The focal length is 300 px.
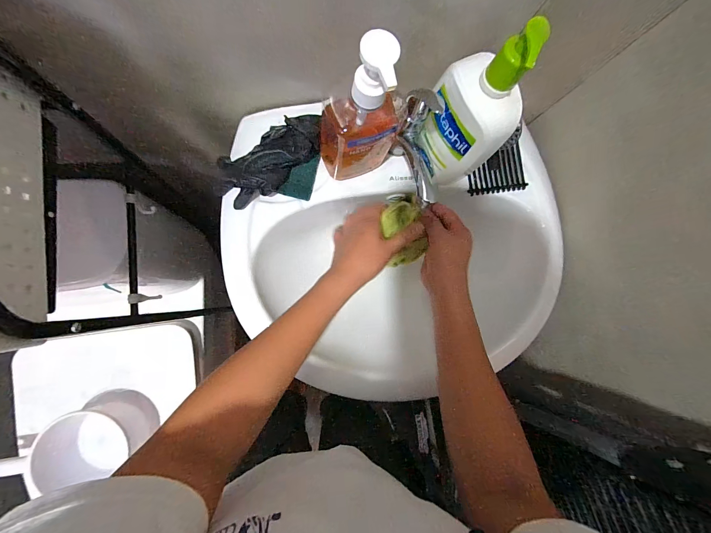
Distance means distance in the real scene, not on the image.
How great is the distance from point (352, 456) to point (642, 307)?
0.390 meters

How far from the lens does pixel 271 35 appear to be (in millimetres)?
361

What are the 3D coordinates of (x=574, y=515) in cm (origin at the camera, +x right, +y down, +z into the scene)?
(27.7, 31.5, 38.4)

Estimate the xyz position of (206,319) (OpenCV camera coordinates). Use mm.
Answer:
(-383, 136, 783)

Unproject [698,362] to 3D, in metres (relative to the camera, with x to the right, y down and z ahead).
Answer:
(0.369, 0.103, 0.327)

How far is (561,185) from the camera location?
454 mm

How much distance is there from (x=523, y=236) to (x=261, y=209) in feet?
1.245

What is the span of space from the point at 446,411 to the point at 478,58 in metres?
0.367

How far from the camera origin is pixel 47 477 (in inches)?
23.31

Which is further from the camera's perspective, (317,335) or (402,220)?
(402,220)

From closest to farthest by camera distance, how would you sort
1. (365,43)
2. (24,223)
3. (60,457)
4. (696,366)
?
(365,43) → (24,223) → (696,366) → (60,457)

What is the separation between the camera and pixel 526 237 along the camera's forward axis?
0.452 m

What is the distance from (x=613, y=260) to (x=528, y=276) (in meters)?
0.100

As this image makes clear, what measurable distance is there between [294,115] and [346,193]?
11.5 centimetres

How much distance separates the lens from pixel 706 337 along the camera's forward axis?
12.21 inches

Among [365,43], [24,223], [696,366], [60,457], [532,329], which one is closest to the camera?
[365,43]

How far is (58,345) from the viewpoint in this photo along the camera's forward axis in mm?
675

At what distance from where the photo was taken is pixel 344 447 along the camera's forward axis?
0.336m

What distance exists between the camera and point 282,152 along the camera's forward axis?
1.247ft

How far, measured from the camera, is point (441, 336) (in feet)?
1.170

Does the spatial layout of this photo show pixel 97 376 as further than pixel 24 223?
Yes

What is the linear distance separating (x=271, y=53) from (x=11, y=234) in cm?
32.6

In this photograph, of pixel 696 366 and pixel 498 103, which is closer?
pixel 498 103
